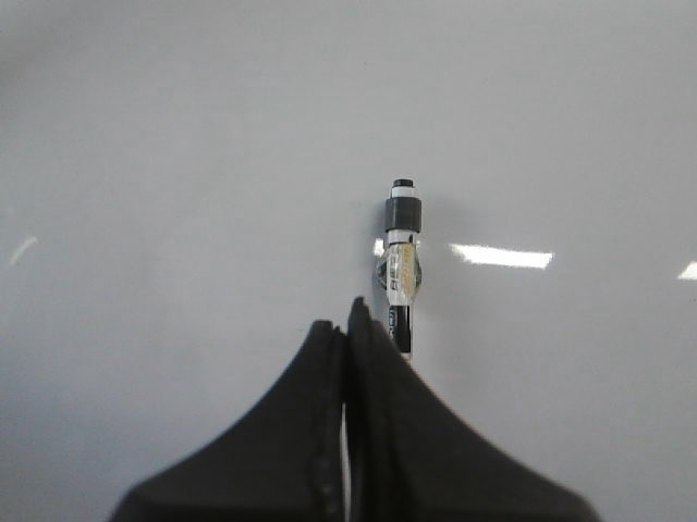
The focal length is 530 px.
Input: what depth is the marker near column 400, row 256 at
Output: 33.4 cm
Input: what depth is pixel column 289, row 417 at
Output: 8.0 cm
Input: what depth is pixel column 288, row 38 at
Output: 37.5 cm
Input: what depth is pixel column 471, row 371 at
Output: 35.5 cm
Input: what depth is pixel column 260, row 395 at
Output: 34.9 cm
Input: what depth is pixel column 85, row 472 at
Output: 34.1 cm
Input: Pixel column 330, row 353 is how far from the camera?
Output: 10.8 cm
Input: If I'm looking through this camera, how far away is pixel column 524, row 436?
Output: 35.1 cm
